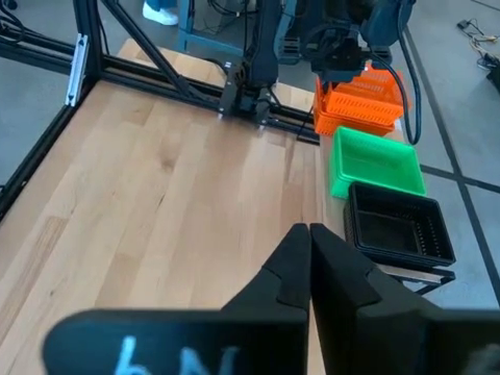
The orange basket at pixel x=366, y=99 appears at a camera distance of 61.1cm.
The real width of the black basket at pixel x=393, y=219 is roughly 17.1cm.
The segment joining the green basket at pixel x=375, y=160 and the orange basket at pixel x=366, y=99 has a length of 11.8cm.
